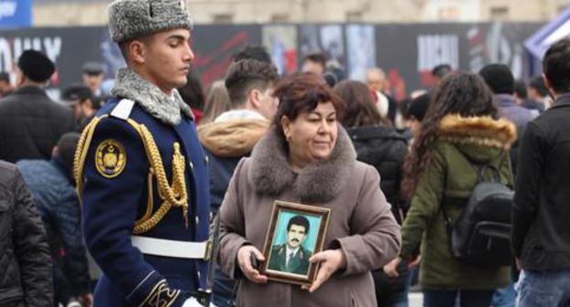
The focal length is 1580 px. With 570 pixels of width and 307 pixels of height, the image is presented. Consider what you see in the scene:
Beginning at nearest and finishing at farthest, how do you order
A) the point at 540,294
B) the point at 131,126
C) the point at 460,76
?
the point at 131,126
the point at 540,294
the point at 460,76

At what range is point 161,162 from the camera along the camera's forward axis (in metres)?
5.23

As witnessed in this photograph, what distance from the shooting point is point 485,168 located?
8680 millimetres

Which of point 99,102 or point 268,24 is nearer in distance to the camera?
point 99,102

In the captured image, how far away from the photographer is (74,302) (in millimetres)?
11781

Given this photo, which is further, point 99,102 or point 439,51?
point 439,51

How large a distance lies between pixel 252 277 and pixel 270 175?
0.42 metres

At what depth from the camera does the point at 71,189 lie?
11016 millimetres

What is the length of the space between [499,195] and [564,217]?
3.80 ft

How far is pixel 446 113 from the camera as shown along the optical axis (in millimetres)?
8711

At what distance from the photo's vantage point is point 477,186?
8539 mm

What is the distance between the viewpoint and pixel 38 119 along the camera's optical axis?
38.4 ft

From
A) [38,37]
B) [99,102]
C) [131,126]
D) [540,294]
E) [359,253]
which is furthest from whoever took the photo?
[38,37]

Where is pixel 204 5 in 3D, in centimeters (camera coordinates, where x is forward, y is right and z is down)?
(5972, -306, -562)

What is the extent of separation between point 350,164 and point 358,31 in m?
18.8

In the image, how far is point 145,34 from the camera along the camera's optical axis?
5.29 meters

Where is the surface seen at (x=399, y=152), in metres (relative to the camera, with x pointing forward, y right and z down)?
(8.91, 0.65, -0.01)

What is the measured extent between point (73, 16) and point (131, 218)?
52.6 meters

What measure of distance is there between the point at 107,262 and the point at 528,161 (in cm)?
280

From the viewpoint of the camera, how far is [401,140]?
9.01m

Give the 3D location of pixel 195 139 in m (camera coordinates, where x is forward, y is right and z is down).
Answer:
(5.46, -0.31, -0.05)

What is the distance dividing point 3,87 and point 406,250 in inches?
358
